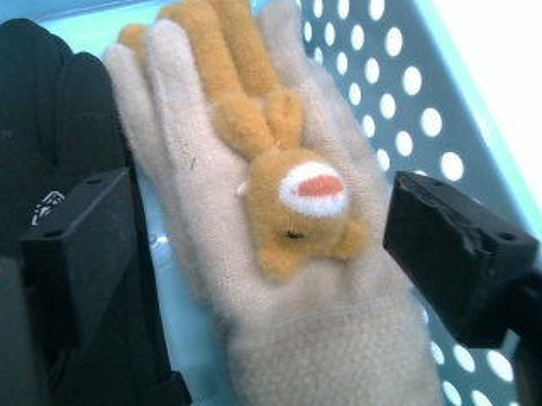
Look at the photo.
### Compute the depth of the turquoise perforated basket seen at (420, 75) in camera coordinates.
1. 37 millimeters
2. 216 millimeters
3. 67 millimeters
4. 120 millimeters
4. 120 millimeters

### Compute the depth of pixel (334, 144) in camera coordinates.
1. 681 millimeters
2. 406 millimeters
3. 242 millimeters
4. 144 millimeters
4. 144 millimeters

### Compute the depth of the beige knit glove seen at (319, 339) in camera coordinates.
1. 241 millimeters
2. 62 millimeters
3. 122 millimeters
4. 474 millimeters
3. 122 millimeters

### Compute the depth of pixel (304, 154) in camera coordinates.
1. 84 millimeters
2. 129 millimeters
2. 129 millimeters

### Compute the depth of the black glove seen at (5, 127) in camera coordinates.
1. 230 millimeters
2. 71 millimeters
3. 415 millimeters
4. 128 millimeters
4. 128 millimeters

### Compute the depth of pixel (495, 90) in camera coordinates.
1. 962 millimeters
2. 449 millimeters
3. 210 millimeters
3. 210 millimeters

